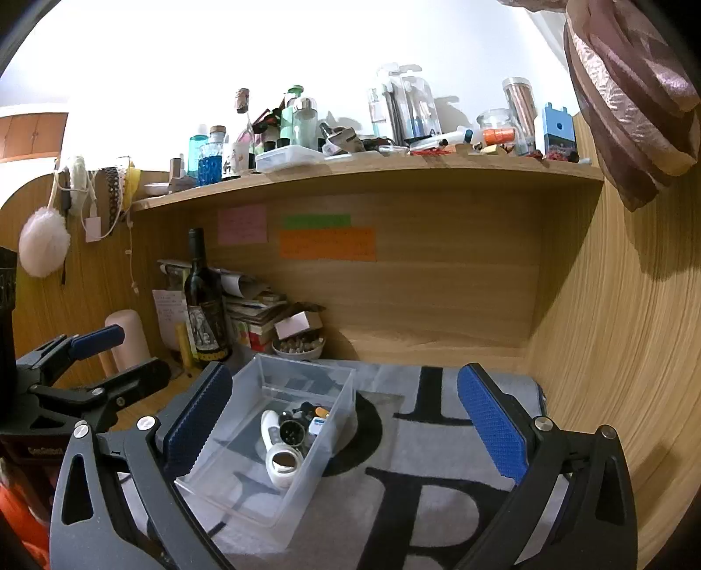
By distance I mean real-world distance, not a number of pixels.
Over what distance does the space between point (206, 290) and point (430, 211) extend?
16.58 inches

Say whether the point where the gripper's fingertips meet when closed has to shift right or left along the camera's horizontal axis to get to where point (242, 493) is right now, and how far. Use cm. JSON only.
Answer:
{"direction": "left", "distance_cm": 11.7}

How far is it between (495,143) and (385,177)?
0.142 metres

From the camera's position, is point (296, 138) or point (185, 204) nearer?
point (296, 138)

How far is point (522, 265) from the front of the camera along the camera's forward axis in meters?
0.415

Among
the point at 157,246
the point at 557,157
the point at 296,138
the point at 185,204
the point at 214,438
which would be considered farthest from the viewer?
the point at 157,246

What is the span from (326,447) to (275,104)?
577 mm

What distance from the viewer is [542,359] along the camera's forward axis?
356 mm

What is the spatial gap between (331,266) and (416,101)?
0.356 meters

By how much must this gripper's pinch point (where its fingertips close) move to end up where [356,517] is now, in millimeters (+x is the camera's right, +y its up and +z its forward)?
(12, -197, 78)

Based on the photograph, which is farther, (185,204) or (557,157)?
(185,204)

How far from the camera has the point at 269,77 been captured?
19.27 inches

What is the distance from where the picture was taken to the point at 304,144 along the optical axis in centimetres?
38.5

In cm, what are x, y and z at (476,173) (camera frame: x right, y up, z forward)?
(14.5, 12.9, 25.2)

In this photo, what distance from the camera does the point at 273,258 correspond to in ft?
1.895

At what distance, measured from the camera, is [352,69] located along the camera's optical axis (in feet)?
1.413

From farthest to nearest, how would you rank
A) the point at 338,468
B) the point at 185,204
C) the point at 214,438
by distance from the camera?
the point at 185,204, the point at 214,438, the point at 338,468

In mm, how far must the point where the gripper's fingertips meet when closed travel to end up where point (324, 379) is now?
275

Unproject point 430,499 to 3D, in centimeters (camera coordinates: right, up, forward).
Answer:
(9.4, -22.7, 22.0)

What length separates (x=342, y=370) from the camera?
1.223ft

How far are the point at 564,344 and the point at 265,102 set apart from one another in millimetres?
756

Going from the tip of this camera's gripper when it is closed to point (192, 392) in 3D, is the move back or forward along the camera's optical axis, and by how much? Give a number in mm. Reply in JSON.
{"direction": "back", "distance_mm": 47}

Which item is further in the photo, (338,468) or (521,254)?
(521,254)

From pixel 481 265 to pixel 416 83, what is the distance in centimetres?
34.9

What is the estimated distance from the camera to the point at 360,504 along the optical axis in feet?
0.736

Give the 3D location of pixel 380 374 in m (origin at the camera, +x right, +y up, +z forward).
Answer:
(0.067, -0.151, 0.472)

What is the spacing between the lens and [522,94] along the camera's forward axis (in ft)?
0.914
